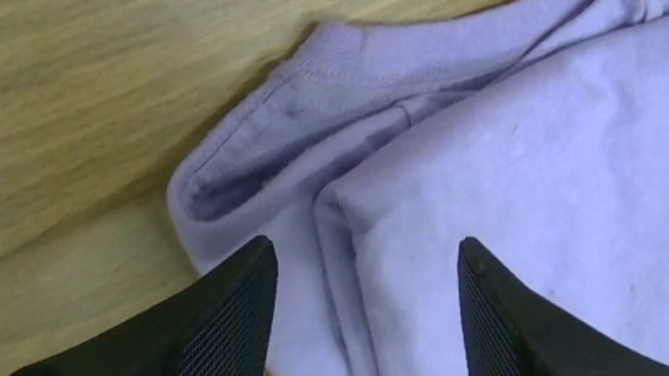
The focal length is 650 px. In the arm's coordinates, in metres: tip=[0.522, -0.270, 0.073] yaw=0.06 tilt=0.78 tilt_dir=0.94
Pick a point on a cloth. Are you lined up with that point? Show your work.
Cloth: at (623, 126)
Going straight down, the gripper lands at: (321, 220)
Gap right in the picture ~ 0.115 m
Gap up in the picture ~ 0.009 m
Picture right, in the arm's axes = (cos(yaw), sin(yaw)) = (cos(0.06), sin(0.06)) = (0.998, 0.060)
Picture up, in the arm's axes = (-sin(yaw), cos(yaw)) = (-0.060, 0.998)
Move = gap right * picture right + gap up * picture up = 0.115 * (0.998, 0.060) + 0.009 * (-0.060, 0.998) = (0.114, 0.016) m
New position = tip + move = (0.522, -0.270) + (0.114, 0.016) = (0.636, -0.254) m
Length of the move = sqrt(0.114**2 + 0.016**2) = 0.115 m
Lined up (within 0.02 m)? 0.115 >= 0.02, so no
